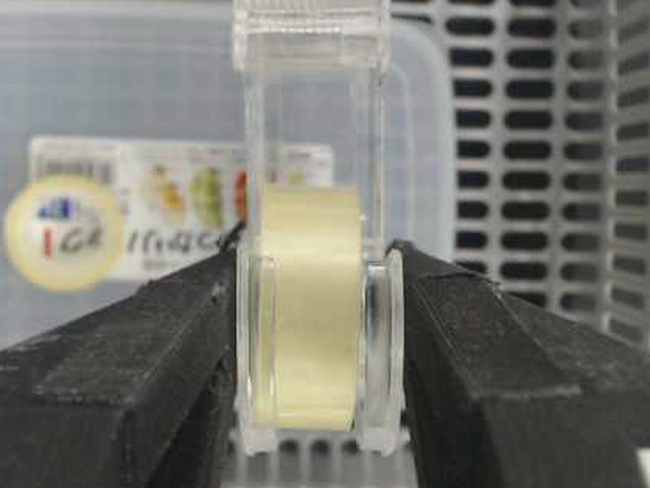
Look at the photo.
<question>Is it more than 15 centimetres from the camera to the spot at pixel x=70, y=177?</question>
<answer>yes</answer>
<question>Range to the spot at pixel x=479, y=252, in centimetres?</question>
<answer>approx. 46.8 centimetres</answer>
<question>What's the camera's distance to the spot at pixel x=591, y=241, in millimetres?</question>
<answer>approx. 468 millimetres</answer>
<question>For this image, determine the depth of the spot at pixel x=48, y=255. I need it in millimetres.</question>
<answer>approx. 373 millimetres</answer>
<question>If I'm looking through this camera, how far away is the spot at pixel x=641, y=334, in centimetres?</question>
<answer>approx. 42.9 centimetres</answer>
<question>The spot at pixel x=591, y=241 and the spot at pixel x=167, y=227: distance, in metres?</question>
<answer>approx. 0.207 metres</answer>
